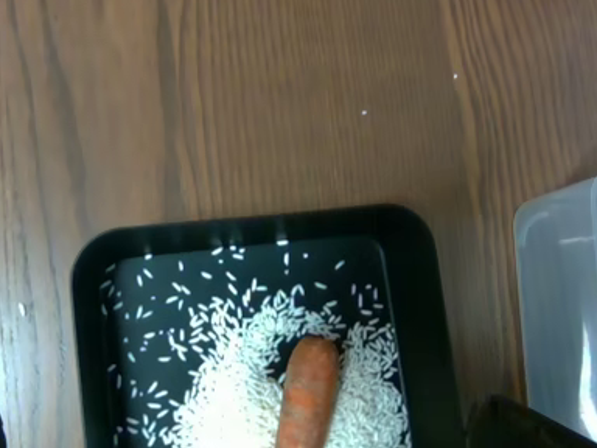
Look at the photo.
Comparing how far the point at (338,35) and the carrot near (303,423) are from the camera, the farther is the point at (338,35).
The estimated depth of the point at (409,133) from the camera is 33.7 cm.
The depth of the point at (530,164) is 36.1 cm.
